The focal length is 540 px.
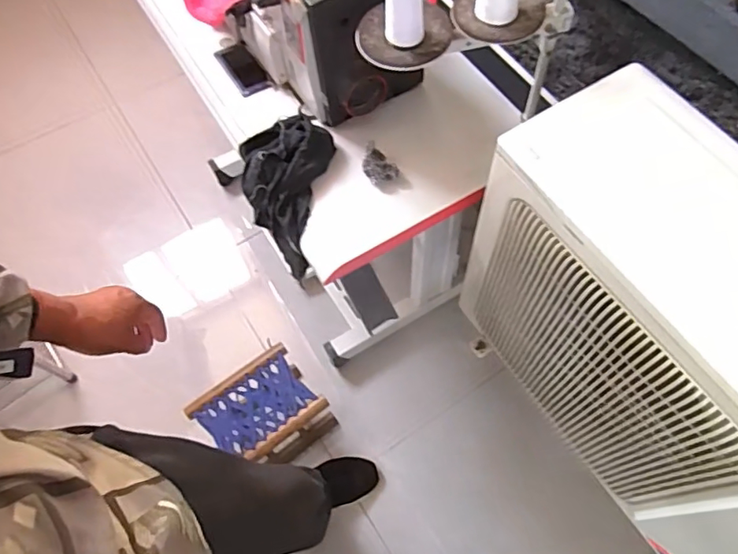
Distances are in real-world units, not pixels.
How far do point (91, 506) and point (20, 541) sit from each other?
57 millimetres

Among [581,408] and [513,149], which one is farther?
[581,408]

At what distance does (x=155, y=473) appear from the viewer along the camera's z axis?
548 millimetres

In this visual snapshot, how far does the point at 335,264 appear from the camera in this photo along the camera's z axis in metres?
0.860

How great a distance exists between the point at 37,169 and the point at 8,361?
6.302 feet

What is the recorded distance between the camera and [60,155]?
85.76 inches

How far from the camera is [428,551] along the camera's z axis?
1402 mm

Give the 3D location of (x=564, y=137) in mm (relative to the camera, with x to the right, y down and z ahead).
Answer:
(249, -177, 667)

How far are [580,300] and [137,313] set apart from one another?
0.554 m

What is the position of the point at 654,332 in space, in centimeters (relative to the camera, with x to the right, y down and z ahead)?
(32.8, 6.4, 59.0)

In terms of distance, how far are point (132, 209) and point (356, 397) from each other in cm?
135.0

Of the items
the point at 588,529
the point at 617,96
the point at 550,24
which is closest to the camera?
the point at 617,96

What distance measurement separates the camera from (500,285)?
880 millimetres

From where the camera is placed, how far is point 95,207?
2264 mm

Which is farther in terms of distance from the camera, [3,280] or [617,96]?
[617,96]

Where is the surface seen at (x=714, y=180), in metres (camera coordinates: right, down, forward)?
(0.427, -0.118, 0.632)

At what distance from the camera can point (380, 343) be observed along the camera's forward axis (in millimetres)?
1605

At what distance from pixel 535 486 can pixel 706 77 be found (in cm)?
104.5

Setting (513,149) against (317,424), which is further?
(317,424)

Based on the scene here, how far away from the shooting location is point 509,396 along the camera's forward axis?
1442 millimetres

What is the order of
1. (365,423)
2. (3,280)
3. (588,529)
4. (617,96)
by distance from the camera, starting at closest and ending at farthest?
1. (3,280)
2. (617,96)
3. (588,529)
4. (365,423)

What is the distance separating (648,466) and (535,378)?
0.234 meters

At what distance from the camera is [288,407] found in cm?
132.1
